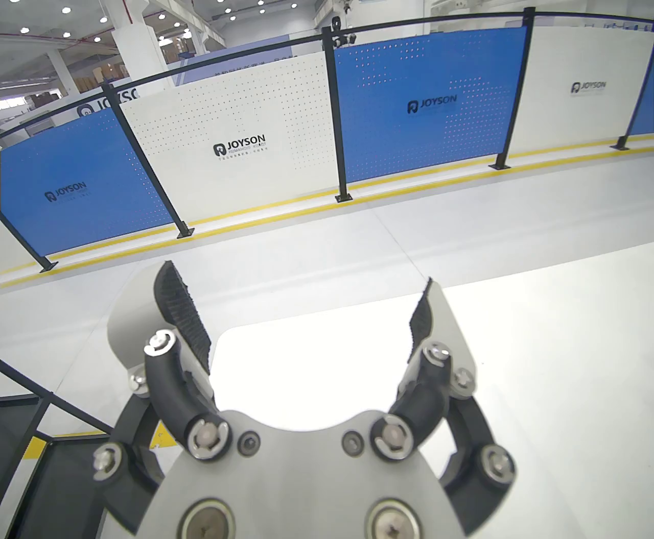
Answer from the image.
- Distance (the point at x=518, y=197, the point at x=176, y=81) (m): 2.5
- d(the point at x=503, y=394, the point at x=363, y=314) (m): 0.2
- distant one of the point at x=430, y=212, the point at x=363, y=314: point at x=430, y=212
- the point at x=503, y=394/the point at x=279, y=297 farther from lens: point at x=279, y=297
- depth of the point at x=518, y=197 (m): 1.7
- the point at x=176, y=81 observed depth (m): 1.5
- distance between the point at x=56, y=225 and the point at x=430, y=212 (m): 3.0
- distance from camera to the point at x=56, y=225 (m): 1.9
